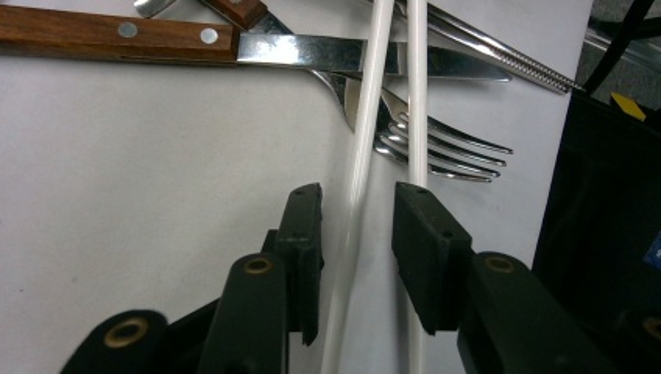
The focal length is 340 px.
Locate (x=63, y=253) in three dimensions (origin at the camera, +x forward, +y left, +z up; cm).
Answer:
(10.7, 8.5, -2.1)

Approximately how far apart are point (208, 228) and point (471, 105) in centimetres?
11.4

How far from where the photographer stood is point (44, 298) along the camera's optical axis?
103mm

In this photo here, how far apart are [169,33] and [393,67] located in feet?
0.269

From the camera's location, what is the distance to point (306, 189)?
3.82 inches

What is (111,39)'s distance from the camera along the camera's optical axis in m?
0.115

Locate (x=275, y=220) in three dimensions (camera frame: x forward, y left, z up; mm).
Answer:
(117, 19, -12)

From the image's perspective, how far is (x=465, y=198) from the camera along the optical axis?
0.129 metres

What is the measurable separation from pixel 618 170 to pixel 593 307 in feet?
0.376

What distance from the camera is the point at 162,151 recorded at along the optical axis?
11.8 cm

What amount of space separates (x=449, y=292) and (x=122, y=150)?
0.113 meters

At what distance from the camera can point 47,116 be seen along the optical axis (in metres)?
0.116

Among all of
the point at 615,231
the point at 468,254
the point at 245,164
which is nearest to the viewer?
the point at 468,254

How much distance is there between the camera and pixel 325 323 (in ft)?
0.366

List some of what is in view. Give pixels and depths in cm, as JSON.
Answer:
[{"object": "white chopsticks", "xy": [365, 156], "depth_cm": 12.2}]

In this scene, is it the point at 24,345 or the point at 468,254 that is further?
the point at 24,345

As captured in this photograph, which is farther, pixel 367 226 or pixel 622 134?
pixel 622 134

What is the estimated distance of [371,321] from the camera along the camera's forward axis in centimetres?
11.3
